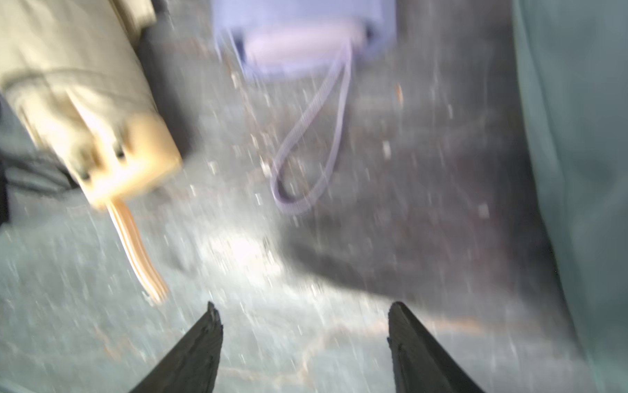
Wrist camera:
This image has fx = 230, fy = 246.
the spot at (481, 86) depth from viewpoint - 11.1 centimeters
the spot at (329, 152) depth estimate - 12.4 centimeters
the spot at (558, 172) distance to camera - 9.0 centimeters
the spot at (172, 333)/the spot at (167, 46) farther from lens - the spot at (172, 333)
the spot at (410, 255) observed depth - 12.5 centimeters
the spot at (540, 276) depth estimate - 11.8 centimeters
